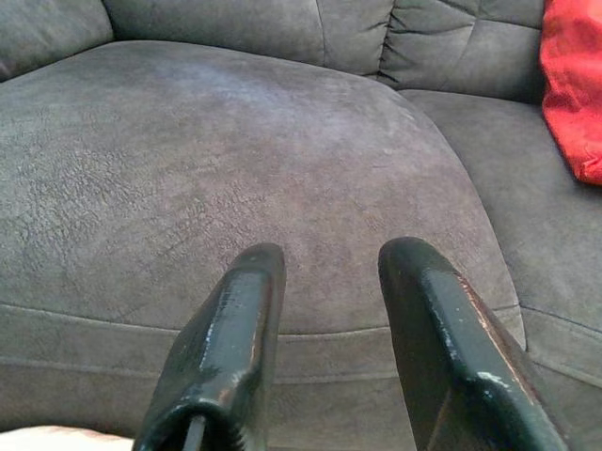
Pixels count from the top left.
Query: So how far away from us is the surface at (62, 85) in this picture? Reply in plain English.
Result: The distance from the camera to the surface at (62, 85) is 0.341 m.
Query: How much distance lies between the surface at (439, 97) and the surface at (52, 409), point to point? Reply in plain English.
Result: The distance separating the surface at (439, 97) and the surface at (52, 409) is roughly 0.629 m.
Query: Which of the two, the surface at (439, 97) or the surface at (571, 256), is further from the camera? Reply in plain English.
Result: Given the surface at (439, 97) and the surface at (571, 256), the farther one from the lens is the surface at (439, 97).
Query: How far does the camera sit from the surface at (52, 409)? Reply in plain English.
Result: The camera sees the surface at (52, 409) at a depth of 0.263 m.
